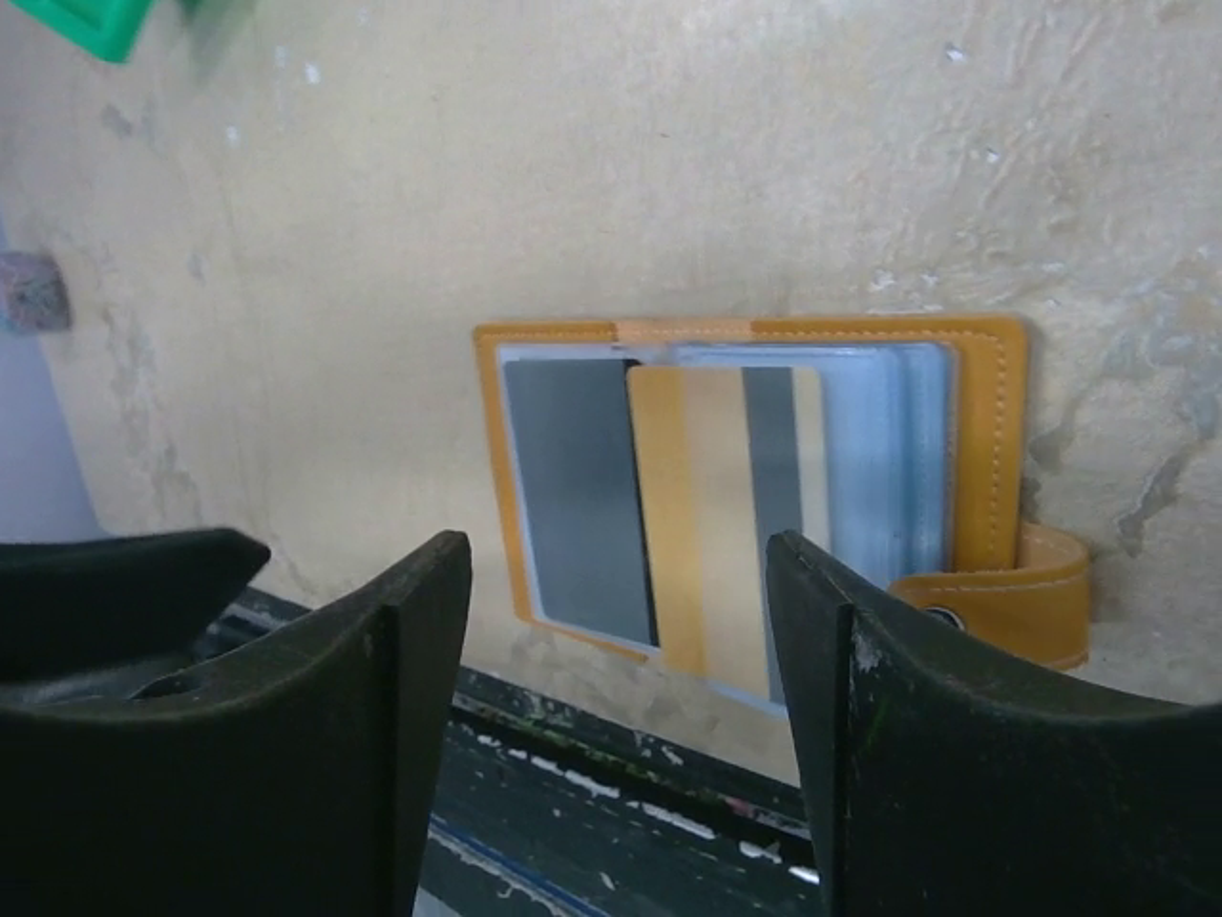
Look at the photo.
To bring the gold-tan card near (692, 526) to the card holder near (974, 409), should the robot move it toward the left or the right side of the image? right
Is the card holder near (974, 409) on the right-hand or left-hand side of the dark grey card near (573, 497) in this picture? right
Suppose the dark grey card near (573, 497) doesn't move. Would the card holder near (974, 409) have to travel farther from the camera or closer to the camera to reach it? farther
